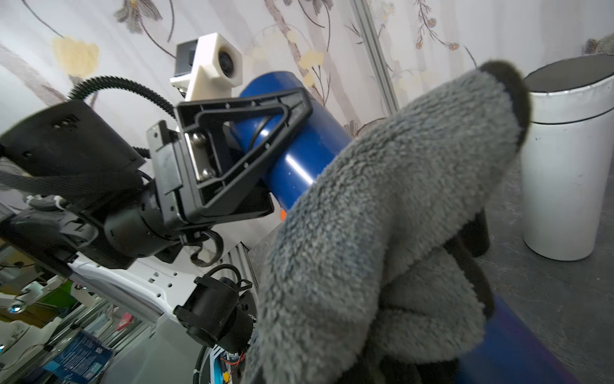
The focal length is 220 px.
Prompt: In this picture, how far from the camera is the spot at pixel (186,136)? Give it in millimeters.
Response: 120 millimeters

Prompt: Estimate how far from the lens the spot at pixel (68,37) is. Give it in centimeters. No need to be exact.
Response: 45 centimeters

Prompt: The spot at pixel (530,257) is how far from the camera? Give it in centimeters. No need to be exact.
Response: 30 centimeters

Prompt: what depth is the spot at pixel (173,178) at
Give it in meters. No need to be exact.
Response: 0.12 meters

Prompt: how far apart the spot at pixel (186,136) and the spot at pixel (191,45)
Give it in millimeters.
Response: 97 millimeters

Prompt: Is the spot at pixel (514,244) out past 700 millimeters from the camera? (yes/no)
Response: no

